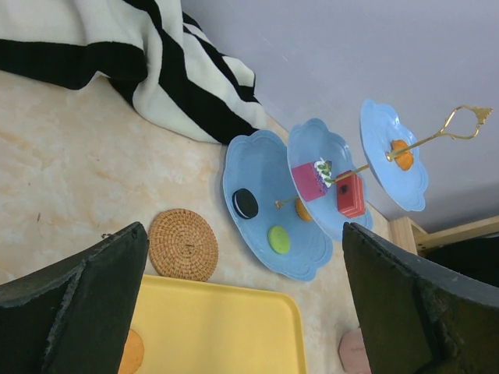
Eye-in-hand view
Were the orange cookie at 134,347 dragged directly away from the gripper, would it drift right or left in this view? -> left
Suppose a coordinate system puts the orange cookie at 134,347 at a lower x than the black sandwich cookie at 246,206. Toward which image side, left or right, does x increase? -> right
